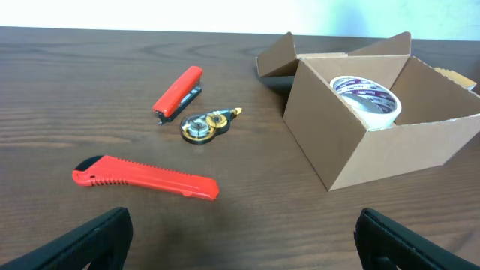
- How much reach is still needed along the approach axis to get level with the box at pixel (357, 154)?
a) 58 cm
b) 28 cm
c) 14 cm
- c
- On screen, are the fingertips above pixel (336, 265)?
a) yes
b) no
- a
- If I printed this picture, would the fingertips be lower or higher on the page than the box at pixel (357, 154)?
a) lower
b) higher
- a
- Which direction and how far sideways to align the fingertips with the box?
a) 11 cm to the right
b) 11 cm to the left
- a
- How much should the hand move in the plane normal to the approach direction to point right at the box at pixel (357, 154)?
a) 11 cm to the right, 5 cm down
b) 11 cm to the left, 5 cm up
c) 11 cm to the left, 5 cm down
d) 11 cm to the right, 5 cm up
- a
